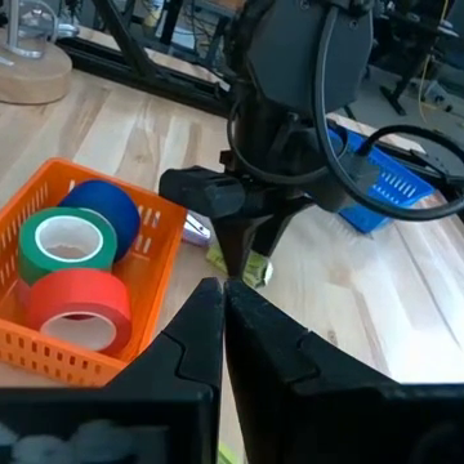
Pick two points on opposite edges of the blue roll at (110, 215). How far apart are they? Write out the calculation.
True size ≈ 5.7 cm
Opposite edges: (77, 184), (134, 239)
Size in pixels = sqrt((134 - 77)^2 + (239 - 184)^2) = 79 px
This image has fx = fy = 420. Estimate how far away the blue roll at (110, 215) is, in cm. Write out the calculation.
Depth = focal length * true size / size in pixels = 420 * 5.7 / 79 = 30.3 cm
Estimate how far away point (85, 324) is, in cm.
23.7
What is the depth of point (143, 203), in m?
0.323
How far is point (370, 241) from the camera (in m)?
0.483
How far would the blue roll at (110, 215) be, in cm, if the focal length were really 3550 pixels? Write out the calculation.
Depth = focal length * true size / size in pixels = 3550 * 5.7 / 79 = 256.1 cm
